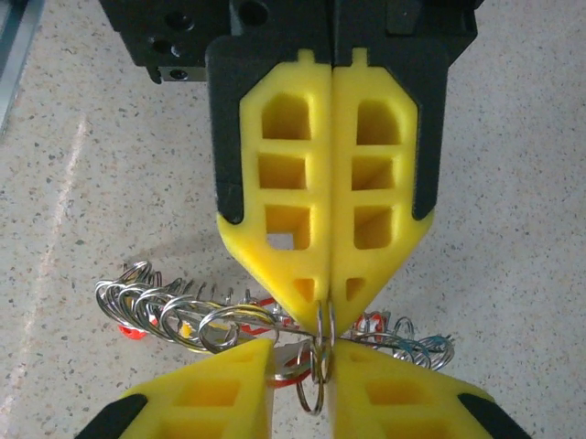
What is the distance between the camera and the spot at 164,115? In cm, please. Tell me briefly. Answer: I'd say 26.8 centimeters.
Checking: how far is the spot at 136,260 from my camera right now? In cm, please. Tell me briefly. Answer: Its depth is about 24.6 centimeters.
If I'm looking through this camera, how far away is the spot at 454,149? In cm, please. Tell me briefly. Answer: Around 33.1 centimeters.
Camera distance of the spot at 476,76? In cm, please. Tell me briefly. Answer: Roughly 35.5 centimeters.
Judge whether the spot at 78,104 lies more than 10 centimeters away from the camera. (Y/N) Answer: Y.
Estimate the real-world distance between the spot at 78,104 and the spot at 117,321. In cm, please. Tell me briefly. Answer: Somewhere around 15.6 centimeters.
